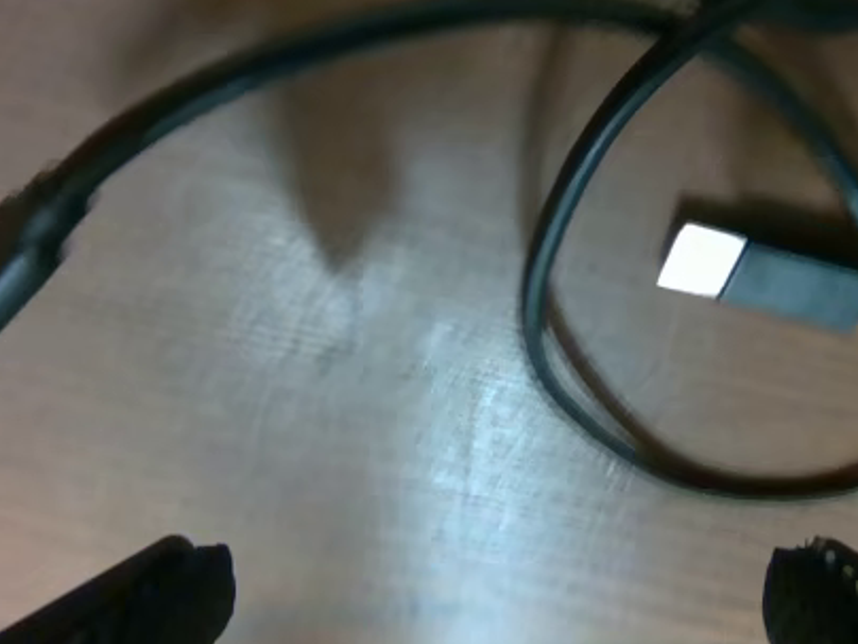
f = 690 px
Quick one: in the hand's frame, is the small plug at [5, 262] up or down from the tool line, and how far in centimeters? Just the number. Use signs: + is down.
-4.4
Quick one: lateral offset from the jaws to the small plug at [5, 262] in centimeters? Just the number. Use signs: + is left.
+5.8
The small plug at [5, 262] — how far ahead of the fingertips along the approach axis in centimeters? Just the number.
0.6
